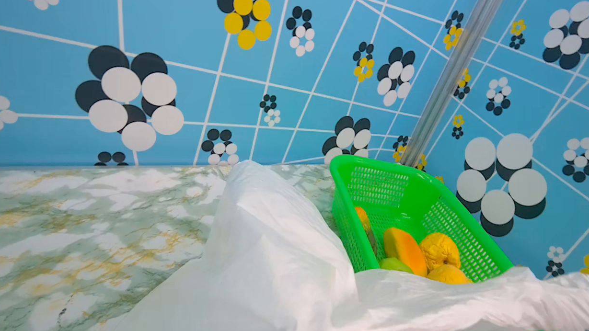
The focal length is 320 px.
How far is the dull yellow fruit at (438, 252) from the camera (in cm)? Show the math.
Real size: about 5.6 cm
Edges: (423, 255), (457, 249)
Size in the image = sqrt((457 - 423)^2 + (255 - 249)^2) = 35 px
Depth = focal length * real size / size in the image = 320 * 5.6 / 35 = 51.2 cm
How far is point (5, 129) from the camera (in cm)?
48.0
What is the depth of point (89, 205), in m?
0.469
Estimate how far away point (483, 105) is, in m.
0.795
